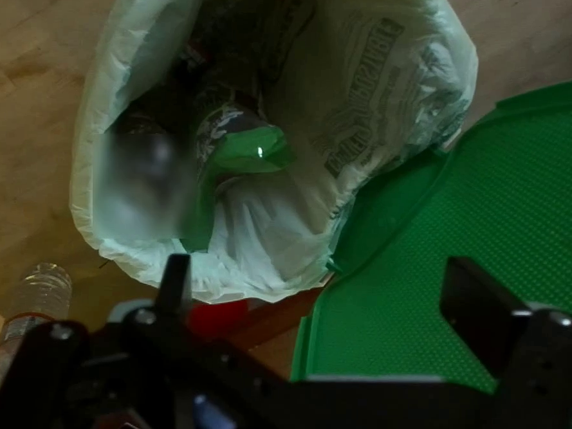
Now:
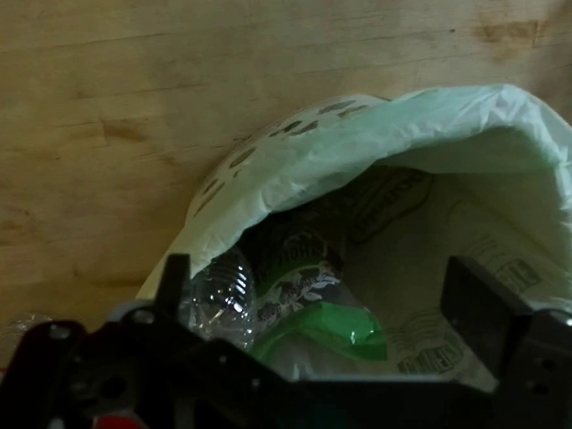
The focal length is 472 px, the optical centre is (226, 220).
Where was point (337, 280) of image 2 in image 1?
[240, 112]
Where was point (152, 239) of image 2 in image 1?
hidden
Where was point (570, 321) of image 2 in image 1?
on the gripper
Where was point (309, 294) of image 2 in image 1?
[216, 134]
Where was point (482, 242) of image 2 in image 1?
[353, 19]
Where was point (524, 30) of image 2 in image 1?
out of view
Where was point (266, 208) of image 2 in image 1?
[124, 65]
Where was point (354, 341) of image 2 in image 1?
[261, 155]
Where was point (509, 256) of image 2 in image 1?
[375, 19]
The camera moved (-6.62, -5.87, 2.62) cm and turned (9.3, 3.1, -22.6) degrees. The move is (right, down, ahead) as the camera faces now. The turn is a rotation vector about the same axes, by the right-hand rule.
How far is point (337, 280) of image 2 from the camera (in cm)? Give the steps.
In image 1: (240, 112)
Lens distortion: small
With the camera's turn undone = (240, 112) rotated by (-9.3, -3.1, 22.6) degrees = (240, 197)
Shift in x = 240 − 337 = -97 px
Pixels from centre = 240 − 226 = 14 px
Depth = (focal length × move right − pixels from centre × move ahead) ÷ shift = (472 × (-6.62) − 14 × 2.62) ÷ (-97) = (-3124.64 − 36.68) ÷ (-97) = -3161.32 ÷ (-97) = 32.6 cm
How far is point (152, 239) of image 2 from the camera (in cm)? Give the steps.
In image 1: hidden, so can't triangulate
Estimated depth ≈ 49.7 cm
